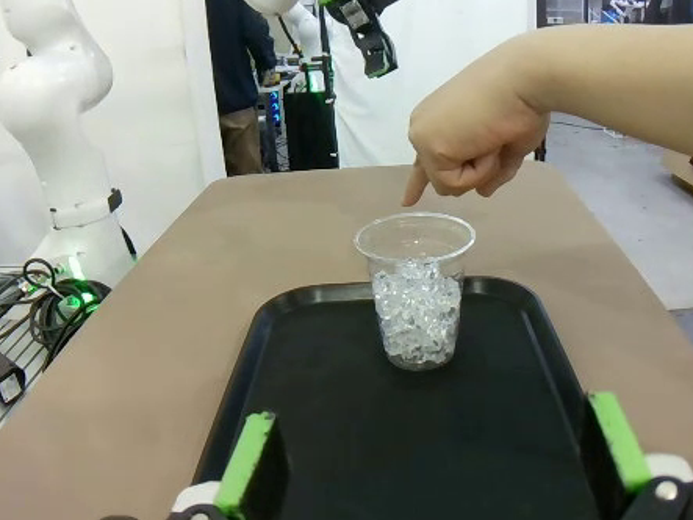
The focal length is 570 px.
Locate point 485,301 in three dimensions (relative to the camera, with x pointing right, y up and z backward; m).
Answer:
(0.124, -0.038, -0.498)

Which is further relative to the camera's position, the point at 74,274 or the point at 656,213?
the point at 656,213

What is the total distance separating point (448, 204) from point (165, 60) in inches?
55.09

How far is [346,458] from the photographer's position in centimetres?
35.0

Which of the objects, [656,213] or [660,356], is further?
[656,213]

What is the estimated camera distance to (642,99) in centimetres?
26.2

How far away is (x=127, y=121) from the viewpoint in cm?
184.4

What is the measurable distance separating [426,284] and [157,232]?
5.919ft

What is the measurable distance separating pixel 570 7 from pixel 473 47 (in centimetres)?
339.6

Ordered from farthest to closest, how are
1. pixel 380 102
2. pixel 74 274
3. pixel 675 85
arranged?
pixel 380 102 → pixel 74 274 → pixel 675 85

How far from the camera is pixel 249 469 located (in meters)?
0.12

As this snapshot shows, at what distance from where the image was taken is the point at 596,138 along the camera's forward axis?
4.23m

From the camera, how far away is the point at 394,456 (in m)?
0.35

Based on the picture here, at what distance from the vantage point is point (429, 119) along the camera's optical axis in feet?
1.21

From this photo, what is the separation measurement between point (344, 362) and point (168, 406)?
14.3cm

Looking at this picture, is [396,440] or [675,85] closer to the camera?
[675,85]

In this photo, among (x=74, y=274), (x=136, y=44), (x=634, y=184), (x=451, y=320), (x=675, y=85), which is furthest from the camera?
(x=634, y=184)

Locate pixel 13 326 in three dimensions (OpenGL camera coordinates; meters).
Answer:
(-0.512, -0.105, -0.772)

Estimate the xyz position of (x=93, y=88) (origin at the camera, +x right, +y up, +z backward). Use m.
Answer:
(-0.391, 0.258, -0.790)

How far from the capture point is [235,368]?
43.4cm

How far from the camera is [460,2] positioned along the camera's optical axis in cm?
218.2

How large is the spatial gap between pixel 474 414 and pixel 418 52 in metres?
2.25

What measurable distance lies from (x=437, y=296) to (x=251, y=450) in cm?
28.2
